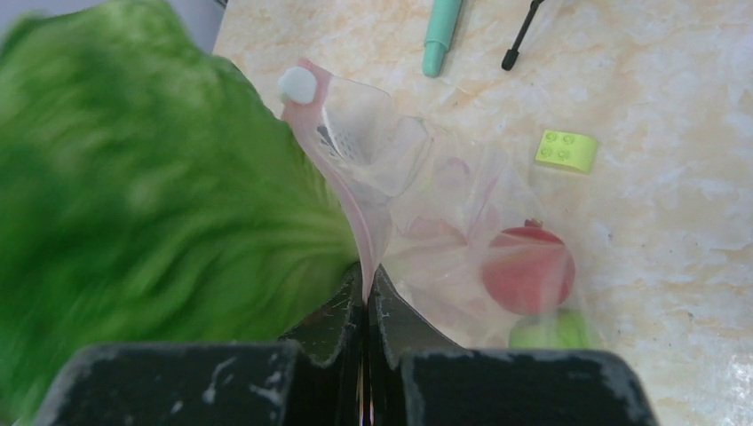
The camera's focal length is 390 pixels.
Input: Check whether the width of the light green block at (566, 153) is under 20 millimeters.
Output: no
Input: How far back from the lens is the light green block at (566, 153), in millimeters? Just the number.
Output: 362
